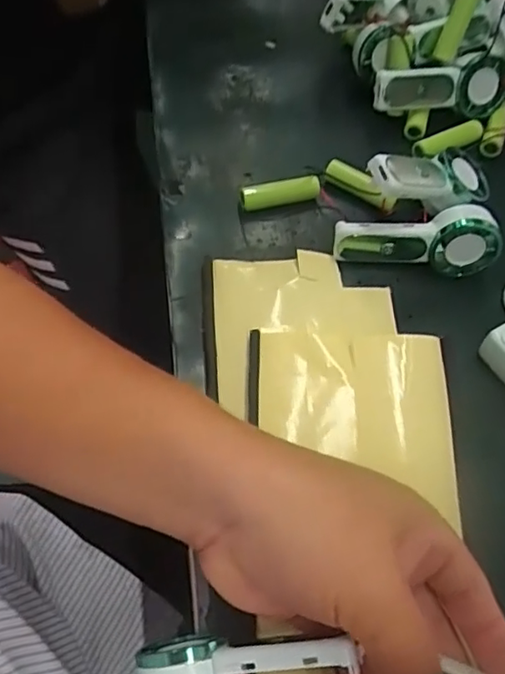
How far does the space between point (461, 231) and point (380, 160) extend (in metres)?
0.062

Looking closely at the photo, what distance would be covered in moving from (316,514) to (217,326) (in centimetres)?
15.7

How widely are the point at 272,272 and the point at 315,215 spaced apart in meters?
0.056

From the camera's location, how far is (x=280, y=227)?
1.232 ft

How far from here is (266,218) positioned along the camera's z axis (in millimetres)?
379

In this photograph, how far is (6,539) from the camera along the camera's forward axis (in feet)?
1.263

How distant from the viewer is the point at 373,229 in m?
0.350

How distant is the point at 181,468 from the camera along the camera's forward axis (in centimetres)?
21.6

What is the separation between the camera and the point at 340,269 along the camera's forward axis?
1.193ft

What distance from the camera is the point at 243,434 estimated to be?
0.221m

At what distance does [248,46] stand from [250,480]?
1.181 feet

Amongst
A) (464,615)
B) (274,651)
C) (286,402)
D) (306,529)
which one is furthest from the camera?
(286,402)

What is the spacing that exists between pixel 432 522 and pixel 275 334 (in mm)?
134

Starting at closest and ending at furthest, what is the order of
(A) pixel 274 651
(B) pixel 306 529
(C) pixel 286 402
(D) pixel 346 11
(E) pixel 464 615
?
(B) pixel 306 529 < (A) pixel 274 651 < (E) pixel 464 615 < (C) pixel 286 402 < (D) pixel 346 11

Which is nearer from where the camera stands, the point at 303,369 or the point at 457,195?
the point at 303,369

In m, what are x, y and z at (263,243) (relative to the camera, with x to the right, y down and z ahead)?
(0.007, -0.058, 0.375)

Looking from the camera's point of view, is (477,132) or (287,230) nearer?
(287,230)

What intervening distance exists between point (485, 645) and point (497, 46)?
37.2cm

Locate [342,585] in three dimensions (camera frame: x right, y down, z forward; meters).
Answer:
(0.030, 0.082, 0.197)

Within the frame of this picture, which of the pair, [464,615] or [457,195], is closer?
[464,615]

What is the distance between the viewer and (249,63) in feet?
1.473

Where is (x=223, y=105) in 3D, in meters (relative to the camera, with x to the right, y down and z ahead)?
(-0.020, -0.159, 0.416)

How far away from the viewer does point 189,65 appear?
0.453 m
